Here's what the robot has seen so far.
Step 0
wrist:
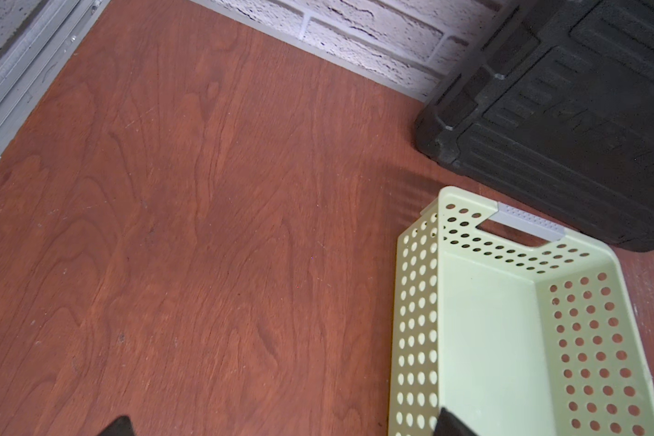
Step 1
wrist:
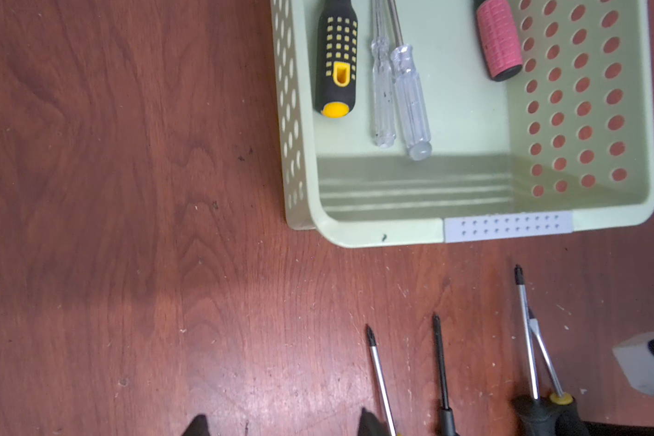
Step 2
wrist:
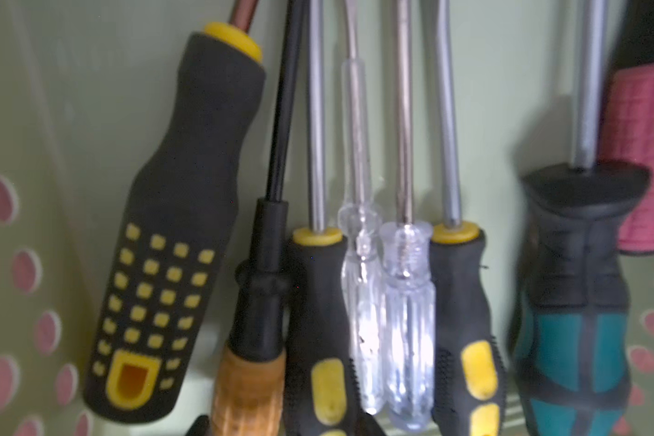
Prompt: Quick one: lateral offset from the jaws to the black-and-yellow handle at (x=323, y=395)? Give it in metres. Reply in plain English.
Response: Maybe 0.010 meters right.

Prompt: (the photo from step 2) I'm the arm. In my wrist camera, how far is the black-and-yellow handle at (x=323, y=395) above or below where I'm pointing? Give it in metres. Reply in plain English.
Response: I'd say 0.007 meters up.

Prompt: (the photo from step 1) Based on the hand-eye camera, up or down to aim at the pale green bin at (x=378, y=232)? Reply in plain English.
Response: Nudge it up.

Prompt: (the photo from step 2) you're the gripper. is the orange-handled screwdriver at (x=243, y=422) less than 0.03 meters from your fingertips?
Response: yes

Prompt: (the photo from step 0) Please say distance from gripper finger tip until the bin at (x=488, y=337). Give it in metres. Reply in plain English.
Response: The fingertips are 0.331 meters from the bin at (x=488, y=337).

